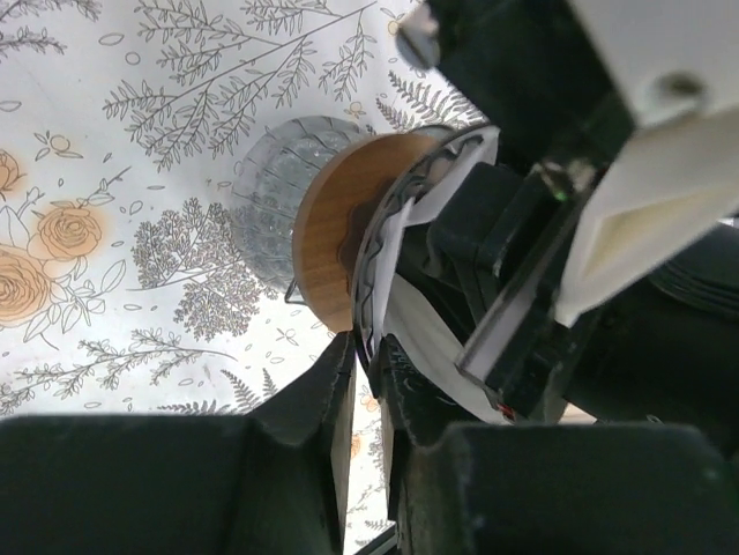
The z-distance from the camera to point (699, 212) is 0.05 m.
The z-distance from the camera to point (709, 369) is 0.09 m.
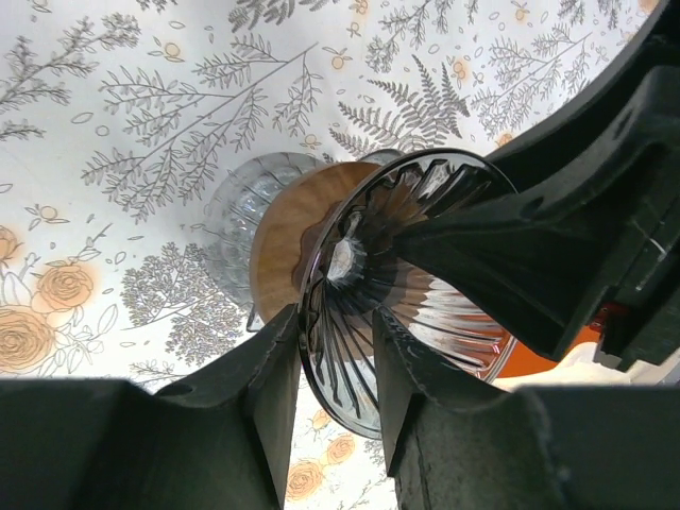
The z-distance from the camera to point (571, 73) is 0.39 m.
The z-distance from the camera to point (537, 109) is 0.38 m.
